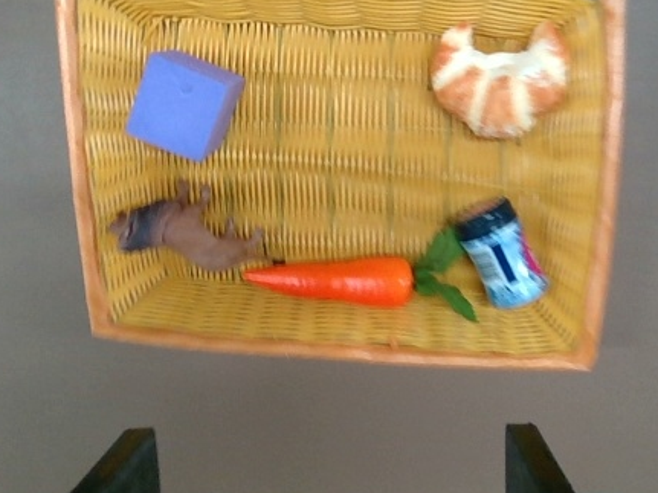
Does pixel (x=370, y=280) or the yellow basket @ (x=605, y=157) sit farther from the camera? pixel (x=370, y=280)
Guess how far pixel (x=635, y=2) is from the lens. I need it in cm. 43.3
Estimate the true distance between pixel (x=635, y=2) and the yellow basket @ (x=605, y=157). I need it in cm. 13.6
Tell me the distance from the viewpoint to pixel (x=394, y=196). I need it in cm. 49.1
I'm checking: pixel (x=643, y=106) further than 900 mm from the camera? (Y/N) N
